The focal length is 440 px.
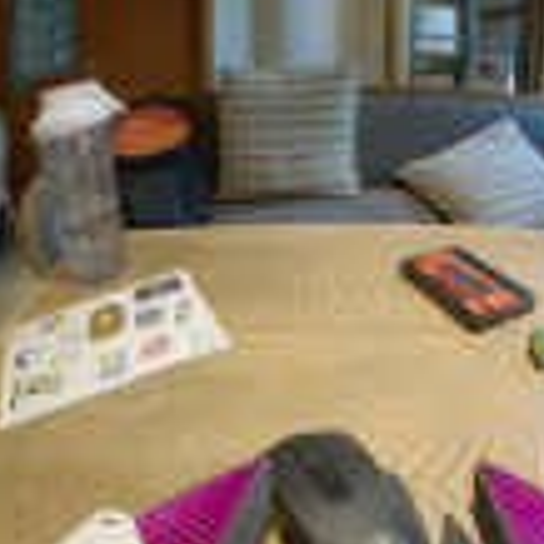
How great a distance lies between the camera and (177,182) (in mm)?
1190

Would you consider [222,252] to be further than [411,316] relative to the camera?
Yes

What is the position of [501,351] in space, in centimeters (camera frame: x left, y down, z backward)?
(-18.2, 6.3, -31.2)

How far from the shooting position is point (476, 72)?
1.960 meters

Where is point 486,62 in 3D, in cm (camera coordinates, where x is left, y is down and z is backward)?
(-114.9, -125.3, -209.1)

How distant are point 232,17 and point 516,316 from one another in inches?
100.68

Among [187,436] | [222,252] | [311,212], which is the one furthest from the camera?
[311,212]

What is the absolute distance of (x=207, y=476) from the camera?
24.7 centimetres

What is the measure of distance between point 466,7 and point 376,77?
720mm

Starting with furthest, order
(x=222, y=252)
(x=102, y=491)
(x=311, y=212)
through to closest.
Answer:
(x=311, y=212), (x=222, y=252), (x=102, y=491)

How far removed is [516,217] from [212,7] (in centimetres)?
216.6

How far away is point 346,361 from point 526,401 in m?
0.139

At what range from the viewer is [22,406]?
0.314 meters

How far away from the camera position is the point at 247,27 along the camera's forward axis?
2332 millimetres

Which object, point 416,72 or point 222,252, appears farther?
point 416,72

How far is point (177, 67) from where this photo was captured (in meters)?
2.545

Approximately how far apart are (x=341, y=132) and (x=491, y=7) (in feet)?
5.327

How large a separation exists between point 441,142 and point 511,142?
0.227 metres

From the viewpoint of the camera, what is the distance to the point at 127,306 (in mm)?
434

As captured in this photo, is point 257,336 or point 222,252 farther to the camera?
point 222,252

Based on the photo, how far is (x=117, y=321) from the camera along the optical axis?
1.351ft

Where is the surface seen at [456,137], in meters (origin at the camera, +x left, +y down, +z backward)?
(-0.572, -0.450, -1.277)

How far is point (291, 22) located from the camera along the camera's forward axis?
225.4cm
